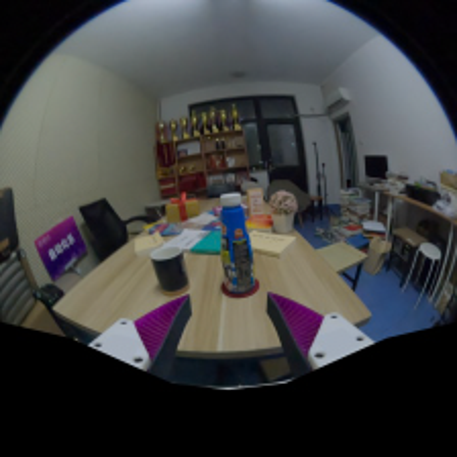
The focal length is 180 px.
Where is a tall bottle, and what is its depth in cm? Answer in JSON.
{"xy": [237, 241], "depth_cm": 34.4}
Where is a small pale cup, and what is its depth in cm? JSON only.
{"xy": [143, 237], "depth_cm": 81.5}
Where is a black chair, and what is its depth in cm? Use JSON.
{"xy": [103, 225], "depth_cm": 143.8}
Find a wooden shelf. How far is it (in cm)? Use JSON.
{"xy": [209, 147], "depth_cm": 327.2}
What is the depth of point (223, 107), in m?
3.135
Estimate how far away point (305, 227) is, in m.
2.932
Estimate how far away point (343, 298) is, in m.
0.289
